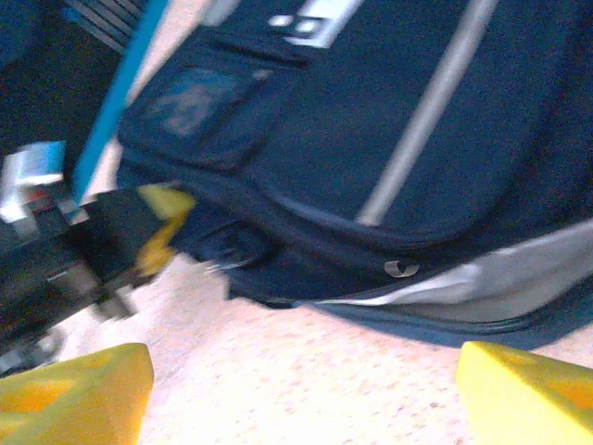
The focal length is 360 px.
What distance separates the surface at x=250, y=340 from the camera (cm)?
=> Somewhere near 33.5 cm.
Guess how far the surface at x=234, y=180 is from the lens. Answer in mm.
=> Depth: 262 mm.
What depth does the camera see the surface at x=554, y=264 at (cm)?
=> About 18.3 cm from the camera.
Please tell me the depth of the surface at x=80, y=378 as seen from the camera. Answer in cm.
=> Its depth is about 7.1 cm.
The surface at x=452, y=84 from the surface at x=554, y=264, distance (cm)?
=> Around 11.9 cm, point to point.
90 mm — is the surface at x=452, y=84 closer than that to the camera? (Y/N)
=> N
